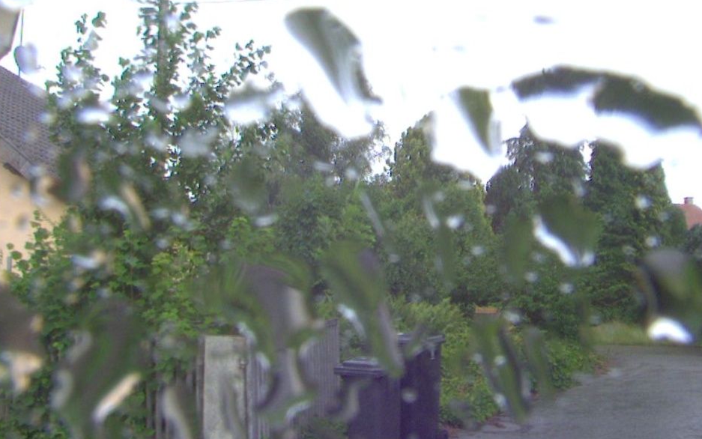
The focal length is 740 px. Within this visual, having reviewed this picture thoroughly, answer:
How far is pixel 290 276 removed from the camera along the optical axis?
1352 cm

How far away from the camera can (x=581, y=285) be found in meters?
17.2

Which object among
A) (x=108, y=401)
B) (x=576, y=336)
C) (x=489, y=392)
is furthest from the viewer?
(x=576, y=336)

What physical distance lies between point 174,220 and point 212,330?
1275 millimetres

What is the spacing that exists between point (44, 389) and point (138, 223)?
169 cm

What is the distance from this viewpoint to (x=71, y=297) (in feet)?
22.5

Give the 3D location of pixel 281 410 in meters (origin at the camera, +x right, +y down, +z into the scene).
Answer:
(-0.58, 1.53, 6.05)

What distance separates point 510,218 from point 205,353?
26.7 meters

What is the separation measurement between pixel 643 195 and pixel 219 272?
35372 mm

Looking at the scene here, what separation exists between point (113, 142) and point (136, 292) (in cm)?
143

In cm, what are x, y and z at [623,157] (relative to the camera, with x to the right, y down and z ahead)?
(1456, -312, 3930)

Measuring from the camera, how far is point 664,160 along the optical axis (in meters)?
38.9

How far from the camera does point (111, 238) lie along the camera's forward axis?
268 inches

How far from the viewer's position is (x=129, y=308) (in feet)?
21.9

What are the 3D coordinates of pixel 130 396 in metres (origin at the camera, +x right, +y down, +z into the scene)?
(-1.77, 1.37, 5.85)

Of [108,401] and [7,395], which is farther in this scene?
[7,395]

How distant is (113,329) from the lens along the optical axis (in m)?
6.32

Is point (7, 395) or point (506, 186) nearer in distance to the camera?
point (7, 395)

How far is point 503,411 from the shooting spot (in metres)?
8.26

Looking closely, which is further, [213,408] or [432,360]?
[432,360]

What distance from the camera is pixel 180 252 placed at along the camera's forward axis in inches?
282

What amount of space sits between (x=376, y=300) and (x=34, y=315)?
5.48 m

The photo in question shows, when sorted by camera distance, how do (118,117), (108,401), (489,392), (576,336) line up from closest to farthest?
(108,401)
(118,117)
(489,392)
(576,336)
